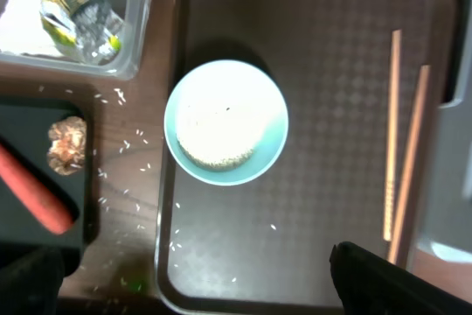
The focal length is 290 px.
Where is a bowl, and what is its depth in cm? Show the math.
Pixel: (229, 81)
Endpoints: (225, 60), (225, 185)
Apparent span = 185 - 60 = 125 px
Actual span ≈ 11.9 cm
Distance from the camera = focal length · actual span / apparent span = 290 · 11.9 / 125 = 27.6 cm
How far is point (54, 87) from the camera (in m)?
0.313
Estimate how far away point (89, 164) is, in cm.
31.5
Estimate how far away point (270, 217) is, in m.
0.331
